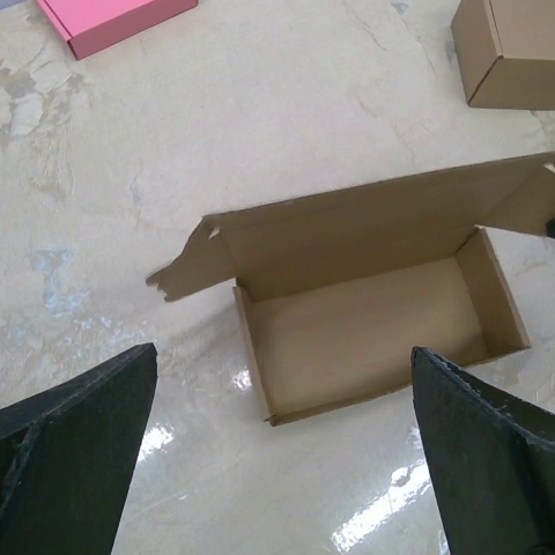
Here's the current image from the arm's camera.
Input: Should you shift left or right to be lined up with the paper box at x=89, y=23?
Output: left
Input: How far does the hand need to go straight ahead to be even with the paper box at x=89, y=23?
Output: about 0.345 meters
